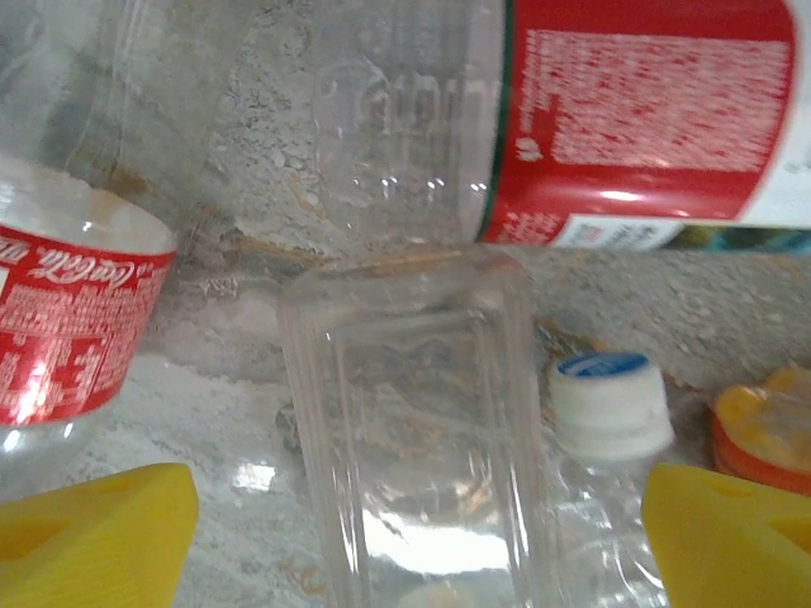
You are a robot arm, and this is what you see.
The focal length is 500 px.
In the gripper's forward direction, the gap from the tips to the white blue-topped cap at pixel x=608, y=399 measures 4 cm.
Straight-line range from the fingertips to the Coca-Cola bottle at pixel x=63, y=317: 8 cm.
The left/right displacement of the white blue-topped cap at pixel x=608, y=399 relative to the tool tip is 5 cm right.
